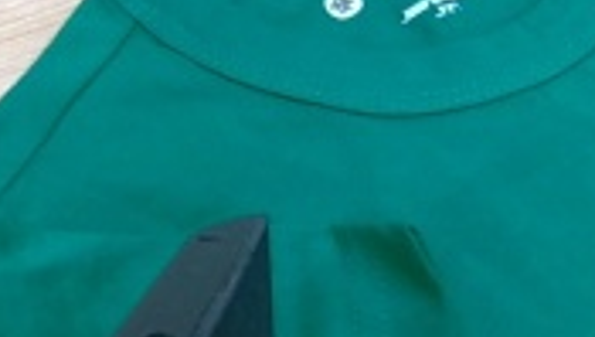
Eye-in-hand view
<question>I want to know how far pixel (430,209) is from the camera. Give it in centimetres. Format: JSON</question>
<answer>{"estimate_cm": 16.9}</answer>
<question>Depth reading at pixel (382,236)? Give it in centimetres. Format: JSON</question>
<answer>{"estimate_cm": 16.4}</answer>
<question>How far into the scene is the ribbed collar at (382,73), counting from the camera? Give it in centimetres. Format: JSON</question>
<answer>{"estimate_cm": 18.6}</answer>
